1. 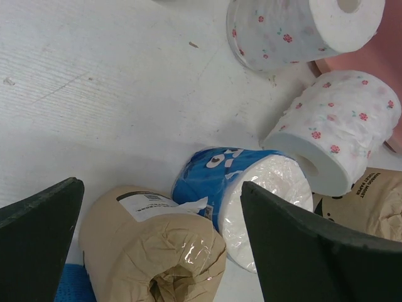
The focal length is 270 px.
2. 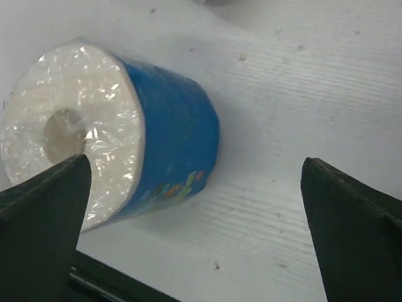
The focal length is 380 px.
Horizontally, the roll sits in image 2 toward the left.
